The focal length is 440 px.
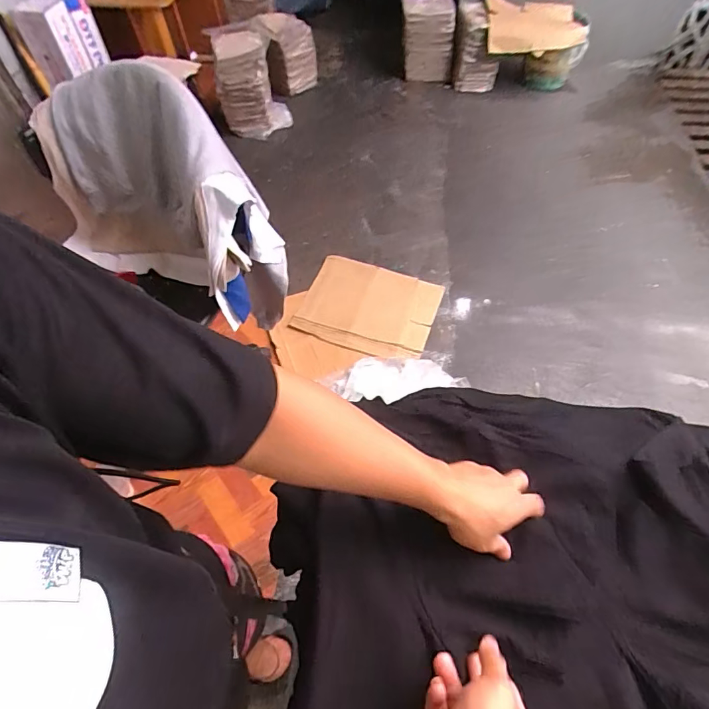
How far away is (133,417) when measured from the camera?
271mm

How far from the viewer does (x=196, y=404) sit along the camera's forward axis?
10.97 inches

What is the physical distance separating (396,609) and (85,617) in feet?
1.006

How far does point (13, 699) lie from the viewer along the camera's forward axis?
0.189 meters

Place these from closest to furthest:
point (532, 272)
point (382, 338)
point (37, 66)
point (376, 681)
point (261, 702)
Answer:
point (376, 681)
point (261, 702)
point (382, 338)
point (532, 272)
point (37, 66)

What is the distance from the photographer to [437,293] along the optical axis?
5.725ft

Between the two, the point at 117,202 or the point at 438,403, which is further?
the point at 117,202

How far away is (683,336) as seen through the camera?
1.632 meters

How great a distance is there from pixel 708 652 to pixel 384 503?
34.8 cm

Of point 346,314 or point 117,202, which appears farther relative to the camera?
point 346,314

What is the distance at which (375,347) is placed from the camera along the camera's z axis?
1590mm

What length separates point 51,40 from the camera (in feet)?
6.658

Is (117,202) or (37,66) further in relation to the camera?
(37,66)

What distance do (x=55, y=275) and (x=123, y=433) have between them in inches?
4.04

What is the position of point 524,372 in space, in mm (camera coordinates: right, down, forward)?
(614, 66, 1573)

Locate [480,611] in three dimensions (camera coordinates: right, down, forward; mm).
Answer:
(128, 260, 441)

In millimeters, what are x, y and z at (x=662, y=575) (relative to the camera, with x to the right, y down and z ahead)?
(326, 233, 461)

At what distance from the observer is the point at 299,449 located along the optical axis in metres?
0.339

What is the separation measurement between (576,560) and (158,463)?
0.440 metres

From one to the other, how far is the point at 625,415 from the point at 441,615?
1.210ft

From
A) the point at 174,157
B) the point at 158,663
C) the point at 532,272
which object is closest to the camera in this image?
the point at 158,663

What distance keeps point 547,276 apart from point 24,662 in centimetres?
193.0

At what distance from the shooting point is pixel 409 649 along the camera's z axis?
42.5 centimetres
